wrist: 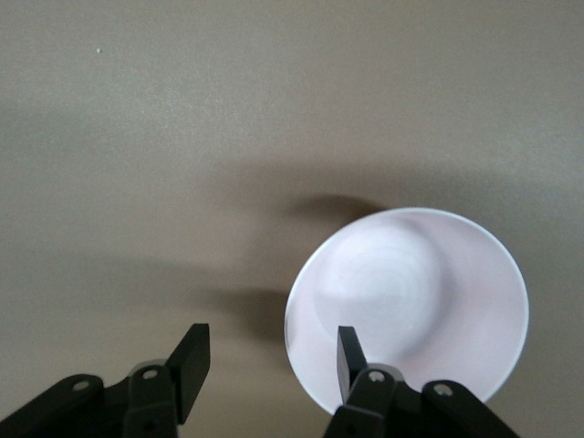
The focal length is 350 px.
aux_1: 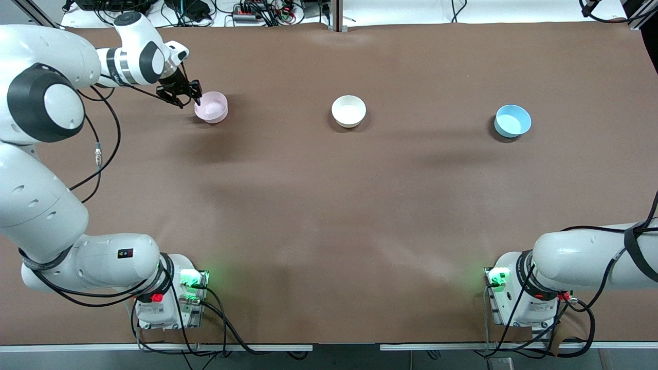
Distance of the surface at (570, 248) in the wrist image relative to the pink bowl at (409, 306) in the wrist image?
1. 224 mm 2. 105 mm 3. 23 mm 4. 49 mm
2. 105 mm
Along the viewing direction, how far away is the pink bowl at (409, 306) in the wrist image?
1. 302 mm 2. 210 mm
2. 210 mm
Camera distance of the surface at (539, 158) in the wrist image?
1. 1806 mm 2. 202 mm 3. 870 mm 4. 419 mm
2. 202 mm
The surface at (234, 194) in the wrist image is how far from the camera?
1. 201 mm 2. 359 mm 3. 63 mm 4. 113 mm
1. 201 mm
